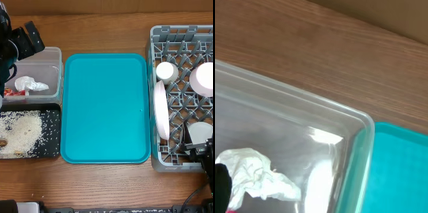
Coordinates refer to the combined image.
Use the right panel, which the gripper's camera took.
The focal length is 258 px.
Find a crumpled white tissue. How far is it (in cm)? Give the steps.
Pixel: (258, 174)
Endpoints: (254, 150), (260, 198)
Size in pixels = √((260 − 254)² + (198 − 150)²) = 48 px
Real size ≈ 5.9 cm
Depth = focal length × real size ÷ size in pixels = 258 × 5.9 ÷ 48 = 31.7 cm
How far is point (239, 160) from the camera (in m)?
0.317
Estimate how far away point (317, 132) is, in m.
0.399
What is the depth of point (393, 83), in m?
0.477
